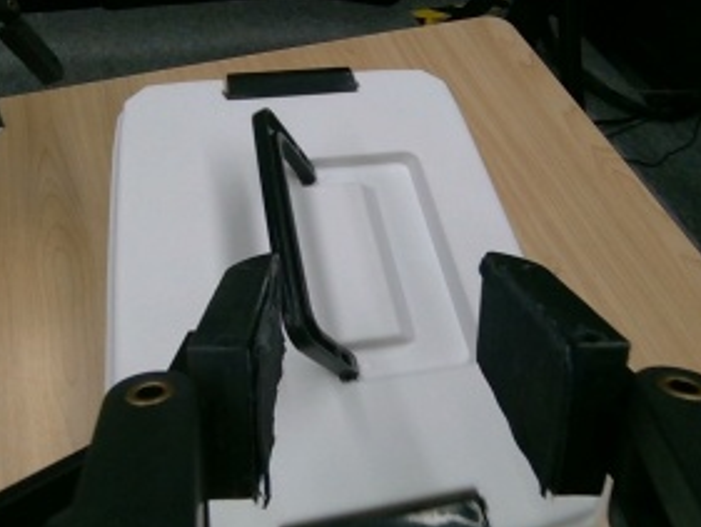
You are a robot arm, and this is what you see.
The distance separating the handle seen at (288, 226) and pixel (230, 463) is roughly 13.0 centimeters.
Looking through the camera, pixel (210, 18) is about 152.4 centimeters away.
Pixel (515, 348) sits 8.6 centimeters from the camera.
Looking at pixel (16, 11) and the handle seen at (288, 226), what sits nearer the lens is the handle seen at (288, 226).
